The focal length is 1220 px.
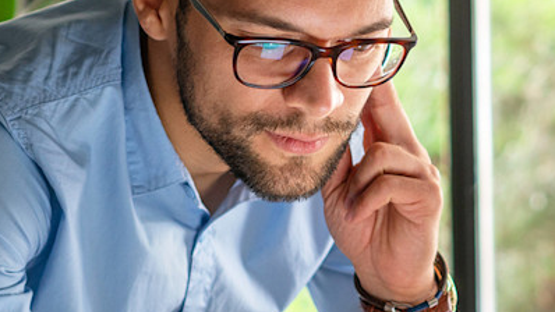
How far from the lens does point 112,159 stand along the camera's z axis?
138cm

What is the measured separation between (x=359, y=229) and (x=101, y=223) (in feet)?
1.00

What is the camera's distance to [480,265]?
2.38 metres

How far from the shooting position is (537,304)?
13.1ft

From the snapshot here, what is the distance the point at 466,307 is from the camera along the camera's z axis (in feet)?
7.64

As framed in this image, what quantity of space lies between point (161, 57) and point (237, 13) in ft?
0.60

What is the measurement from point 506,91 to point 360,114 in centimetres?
281

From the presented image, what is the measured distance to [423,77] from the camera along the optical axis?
9.28ft

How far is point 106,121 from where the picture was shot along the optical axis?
136 centimetres

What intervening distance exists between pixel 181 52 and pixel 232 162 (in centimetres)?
13

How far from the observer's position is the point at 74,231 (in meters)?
1.34

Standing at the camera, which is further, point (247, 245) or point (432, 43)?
point (432, 43)

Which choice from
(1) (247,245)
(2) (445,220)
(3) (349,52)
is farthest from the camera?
(2) (445,220)

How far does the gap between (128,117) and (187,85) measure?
8 centimetres

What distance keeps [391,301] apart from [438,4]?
161 centimetres

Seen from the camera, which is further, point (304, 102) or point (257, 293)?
point (257, 293)

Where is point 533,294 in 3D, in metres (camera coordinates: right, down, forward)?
(0.85, 0.46, 4.01)

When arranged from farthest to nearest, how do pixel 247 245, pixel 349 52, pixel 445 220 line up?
pixel 445 220 → pixel 247 245 → pixel 349 52

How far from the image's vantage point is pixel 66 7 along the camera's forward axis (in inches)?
57.5

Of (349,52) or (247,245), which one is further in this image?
(247,245)

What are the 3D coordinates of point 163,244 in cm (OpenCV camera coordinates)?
(-13, 10, 144)

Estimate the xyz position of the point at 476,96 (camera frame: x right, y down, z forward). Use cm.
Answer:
(38, -11, 231)

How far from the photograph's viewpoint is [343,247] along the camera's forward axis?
1.49 m
